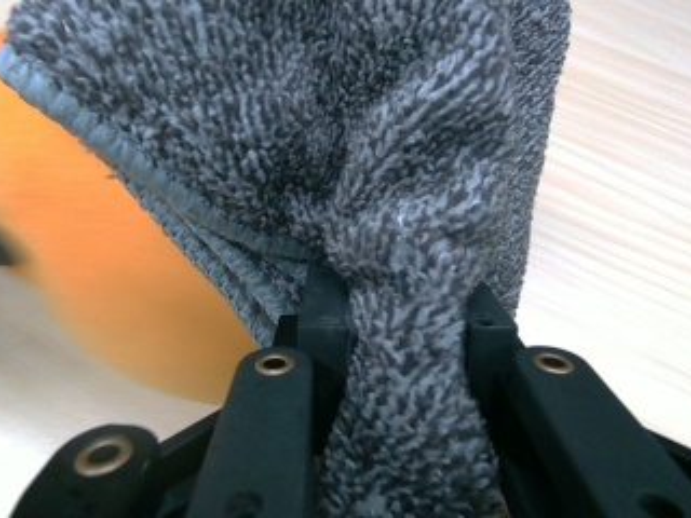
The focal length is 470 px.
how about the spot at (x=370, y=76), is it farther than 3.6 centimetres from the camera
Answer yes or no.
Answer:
Yes
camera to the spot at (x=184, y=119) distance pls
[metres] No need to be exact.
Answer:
It's about 0.08 metres away.
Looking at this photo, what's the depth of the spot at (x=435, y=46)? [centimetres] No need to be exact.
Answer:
7 centimetres.
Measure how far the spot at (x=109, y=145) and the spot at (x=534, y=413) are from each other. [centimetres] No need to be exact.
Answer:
Approximately 8 centimetres.
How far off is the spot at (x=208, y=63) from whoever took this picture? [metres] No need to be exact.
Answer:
0.08 metres, roughly.
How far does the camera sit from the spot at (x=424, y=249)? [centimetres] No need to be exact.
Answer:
It's 7 centimetres away.
